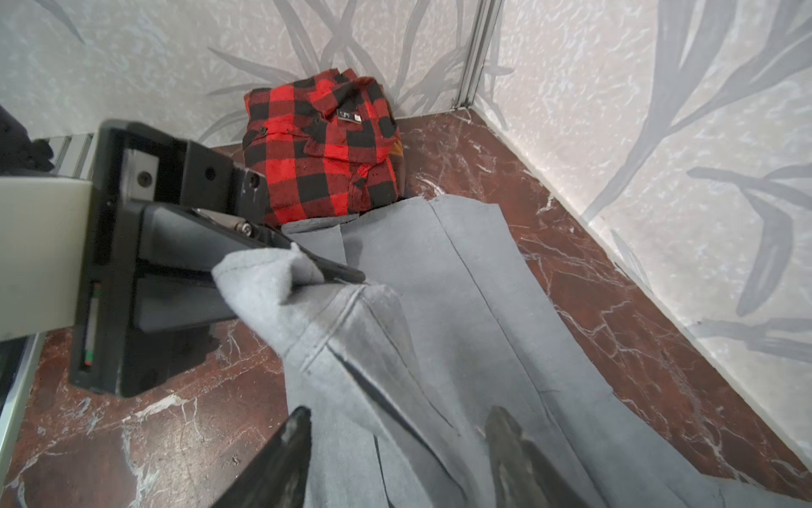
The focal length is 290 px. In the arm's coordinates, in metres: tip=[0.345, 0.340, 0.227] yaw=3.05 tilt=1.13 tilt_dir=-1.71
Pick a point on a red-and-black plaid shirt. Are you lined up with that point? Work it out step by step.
Red-and-black plaid shirt: at (320, 149)
Where the gripper would land if lowered straight down: (372, 466)
Error right in the image ≈ -0.089 m
Error up in the image ≈ 0.342 m
Image right, in the arm's axes = (cos(yaw), sin(yaw)) = (cos(3.05), sin(3.05)) = (-0.996, 0.091)
Image up, in the arm's axes = (-sin(yaw), cos(yaw)) = (-0.091, -0.996)
Move = error right × image right + error up × image up = -0.089 × (-0.996, 0.091) + 0.342 × (-0.091, -0.996) = (0.058, -0.349) m
New position = tip + move = (0.345, 0.340) + (0.058, -0.349) = (0.403, -0.009) m
Length of the move = √(0.058² + (-0.349)²) = 0.354 m
Lined up (within 0.02 m)? 0.354 ≥ 0.02, so no
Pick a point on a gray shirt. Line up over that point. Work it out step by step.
Gray shirt: at (461, 308)
Where the gripper would land if lowered straight down: (372, 466)
Error right in the image ≈ 0.106 m
Error up in the image ≈ 0.153 m
Image right, in the arm's axes = (cos(yaw), sin(yaw)) = (cos(3.05), sin(3.05)) = (-0.996, 0.091)
Image up, in the arm's axes = (-sin(yaw), cos(yaw)) = (-0.091, -0.996)
Move = error right × image right + error up × image up = 0.106 × (-0.996, 0.091) + 0.153 × (-0.091, -0.996) = (-0.119, -0.143) m
New position = tip + move = (0.345, 0.340) + (-0.119, -0.143) = (0.226, 0.197) m
Length of the move = √((-0.119)² + (-0.143)²) = 0.186 m
Lined up before moving (within 0.02 m)? 0.186 ≥ 0.02, so no
